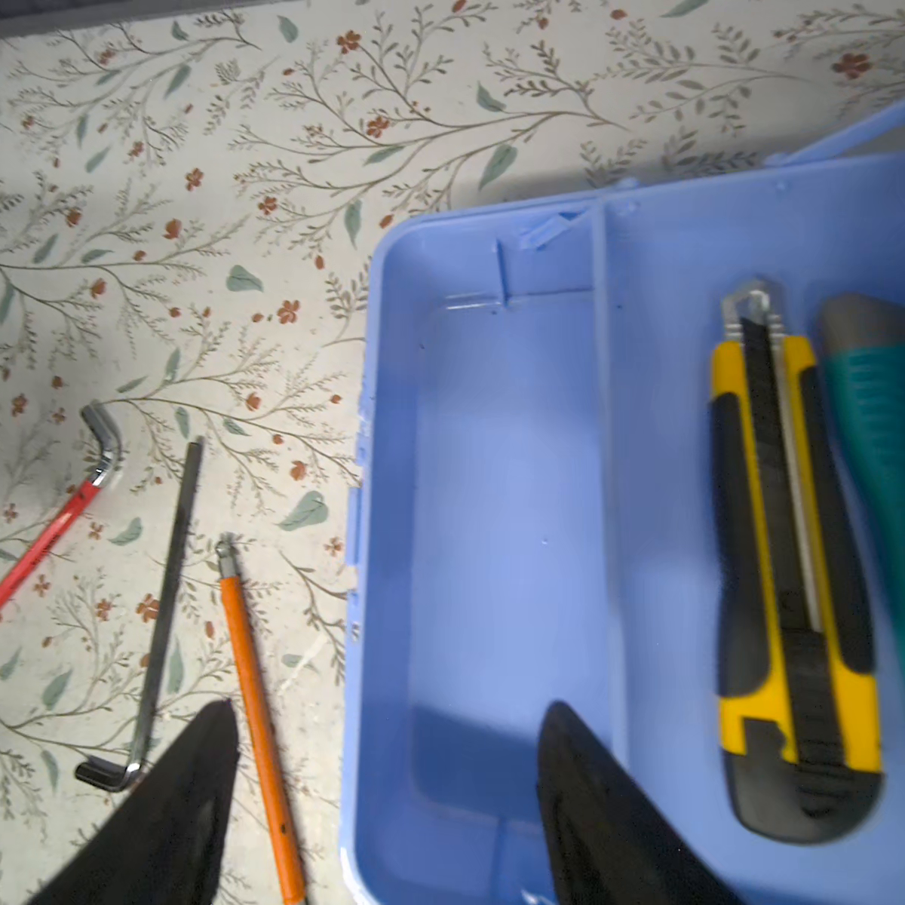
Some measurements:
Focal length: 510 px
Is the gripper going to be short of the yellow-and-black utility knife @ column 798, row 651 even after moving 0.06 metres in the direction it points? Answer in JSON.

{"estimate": false}

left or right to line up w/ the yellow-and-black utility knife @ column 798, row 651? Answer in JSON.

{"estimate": "right"}

